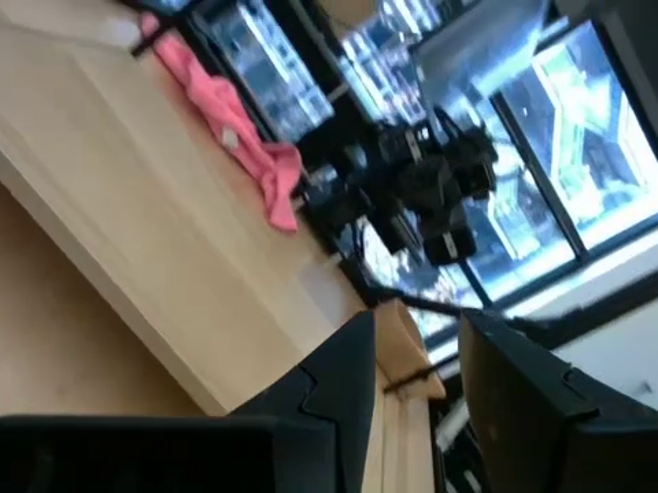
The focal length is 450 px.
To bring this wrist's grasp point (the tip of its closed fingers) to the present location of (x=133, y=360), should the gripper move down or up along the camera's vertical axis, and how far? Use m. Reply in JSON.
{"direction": "down", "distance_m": 0.048}

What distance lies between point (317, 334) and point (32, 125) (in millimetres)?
270

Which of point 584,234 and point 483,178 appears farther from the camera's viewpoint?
point 584,234

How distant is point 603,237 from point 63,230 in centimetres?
383.1

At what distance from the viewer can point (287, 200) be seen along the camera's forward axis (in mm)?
630

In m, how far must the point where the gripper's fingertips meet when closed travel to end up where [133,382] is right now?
0.214

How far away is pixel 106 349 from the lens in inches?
10.31

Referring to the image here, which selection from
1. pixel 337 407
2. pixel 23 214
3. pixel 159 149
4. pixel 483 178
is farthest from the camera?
pixel 483 178

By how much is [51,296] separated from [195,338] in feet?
0.258

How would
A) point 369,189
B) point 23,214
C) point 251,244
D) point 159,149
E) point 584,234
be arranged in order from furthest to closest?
point 584,234 → point 369,189 → point 251,244 → point 159,149 → point 23,214

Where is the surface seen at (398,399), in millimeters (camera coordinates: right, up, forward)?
(100, -219, 626)

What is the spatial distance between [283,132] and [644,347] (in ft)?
10.041

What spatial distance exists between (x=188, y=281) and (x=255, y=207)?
28.7 centimetres

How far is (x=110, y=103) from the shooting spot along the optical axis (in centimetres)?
32.4

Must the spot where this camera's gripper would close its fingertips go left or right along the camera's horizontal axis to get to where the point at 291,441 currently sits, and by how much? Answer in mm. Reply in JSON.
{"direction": "left", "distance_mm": 23}

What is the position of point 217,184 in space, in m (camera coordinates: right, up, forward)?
(-0.098, 0.055, 0.403)

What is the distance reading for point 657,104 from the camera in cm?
291.4

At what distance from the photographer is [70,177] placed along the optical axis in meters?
0.247

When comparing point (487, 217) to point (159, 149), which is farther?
point (487, 217)

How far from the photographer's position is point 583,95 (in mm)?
3077

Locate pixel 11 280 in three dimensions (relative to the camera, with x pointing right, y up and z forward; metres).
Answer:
(-0.161, -0.017, 0.238)

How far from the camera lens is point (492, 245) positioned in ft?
11.638

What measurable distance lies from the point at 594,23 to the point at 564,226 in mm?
1456

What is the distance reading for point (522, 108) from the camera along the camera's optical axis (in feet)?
10.573

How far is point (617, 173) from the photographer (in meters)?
3.164

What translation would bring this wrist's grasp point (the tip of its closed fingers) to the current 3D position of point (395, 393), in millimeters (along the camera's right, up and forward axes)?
(76, -189, 515)
